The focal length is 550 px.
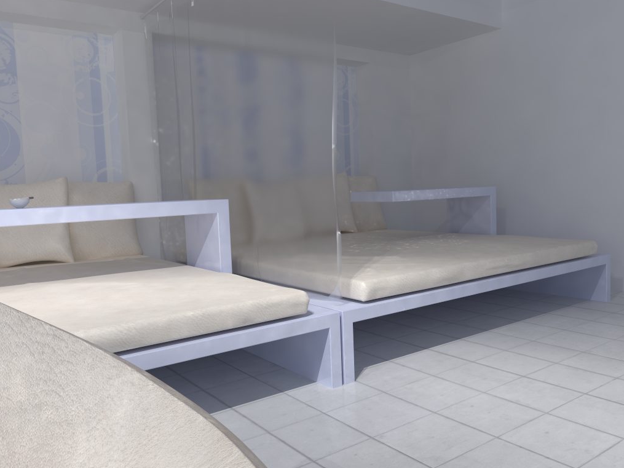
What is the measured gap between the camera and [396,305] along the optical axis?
234 cm

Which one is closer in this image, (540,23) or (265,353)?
(265,353)

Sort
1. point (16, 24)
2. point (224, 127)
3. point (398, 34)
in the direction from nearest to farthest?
point (224, 127) → point (16, 24) → point (398, 34)

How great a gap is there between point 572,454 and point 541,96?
3210 mm

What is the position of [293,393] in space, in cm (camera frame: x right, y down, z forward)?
(-7, 62, 212)

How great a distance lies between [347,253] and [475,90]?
2.24 m

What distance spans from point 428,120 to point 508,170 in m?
0.97

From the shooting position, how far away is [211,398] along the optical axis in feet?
6.87

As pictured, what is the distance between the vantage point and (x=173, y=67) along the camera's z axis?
130 inches

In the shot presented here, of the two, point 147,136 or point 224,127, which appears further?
point 147,136

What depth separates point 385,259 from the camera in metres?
2.79

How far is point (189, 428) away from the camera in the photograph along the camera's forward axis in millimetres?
734

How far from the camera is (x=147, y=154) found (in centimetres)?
372

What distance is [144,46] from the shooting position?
12.0 ft

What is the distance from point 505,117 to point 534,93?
0.30 m

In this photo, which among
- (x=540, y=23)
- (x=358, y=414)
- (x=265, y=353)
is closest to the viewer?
(x=358, y=414)

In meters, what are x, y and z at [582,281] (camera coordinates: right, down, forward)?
(1.77, 0.31, 3.56)

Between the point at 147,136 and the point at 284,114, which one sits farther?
the point at 147,136

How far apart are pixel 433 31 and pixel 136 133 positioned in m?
2.46

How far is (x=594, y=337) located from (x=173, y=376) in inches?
79.7

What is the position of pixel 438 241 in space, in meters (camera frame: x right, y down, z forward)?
(0.82, 0.05, 3.51)

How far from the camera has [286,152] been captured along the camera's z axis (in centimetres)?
241

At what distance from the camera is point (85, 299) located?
6.66 feet
